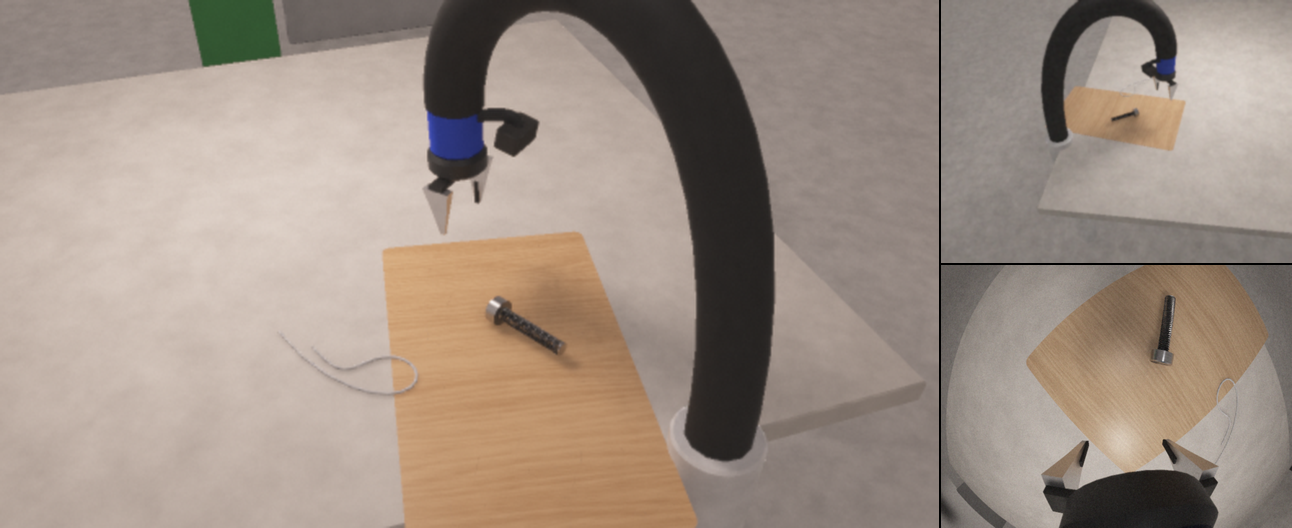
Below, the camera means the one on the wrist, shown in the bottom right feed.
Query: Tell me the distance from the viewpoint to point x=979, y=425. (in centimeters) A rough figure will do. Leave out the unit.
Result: 21
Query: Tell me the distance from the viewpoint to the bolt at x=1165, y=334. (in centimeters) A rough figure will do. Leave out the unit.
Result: 16
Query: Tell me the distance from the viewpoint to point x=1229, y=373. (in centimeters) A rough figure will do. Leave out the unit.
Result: 19
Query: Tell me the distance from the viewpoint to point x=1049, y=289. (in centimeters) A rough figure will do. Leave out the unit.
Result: 16
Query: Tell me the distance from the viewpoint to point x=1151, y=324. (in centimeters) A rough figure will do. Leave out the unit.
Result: 18
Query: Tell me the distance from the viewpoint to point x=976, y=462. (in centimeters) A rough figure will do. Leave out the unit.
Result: 23
